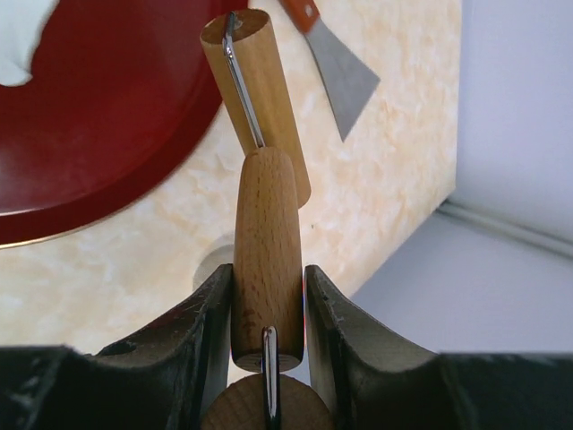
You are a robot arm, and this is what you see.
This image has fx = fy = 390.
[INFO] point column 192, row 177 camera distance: 12 inches
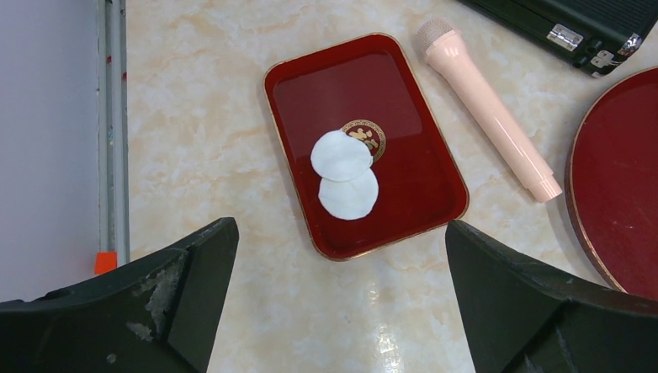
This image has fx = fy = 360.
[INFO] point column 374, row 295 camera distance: 14 inches
